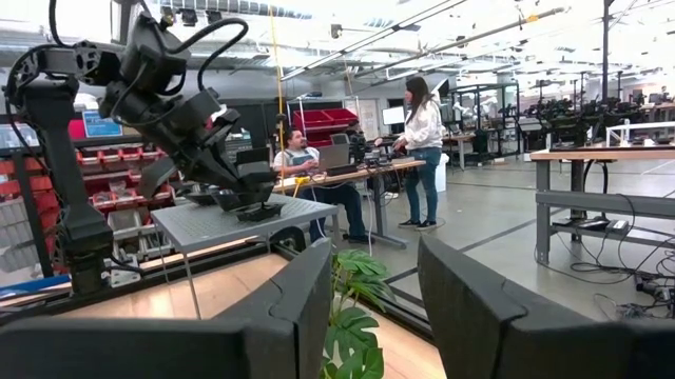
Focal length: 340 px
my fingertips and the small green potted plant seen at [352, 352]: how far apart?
26.1 cm
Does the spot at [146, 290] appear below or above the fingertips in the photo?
below
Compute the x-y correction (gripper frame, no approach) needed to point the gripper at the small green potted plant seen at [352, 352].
right 0.4 cm, then down 20.6 cm
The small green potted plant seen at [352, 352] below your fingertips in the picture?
yes
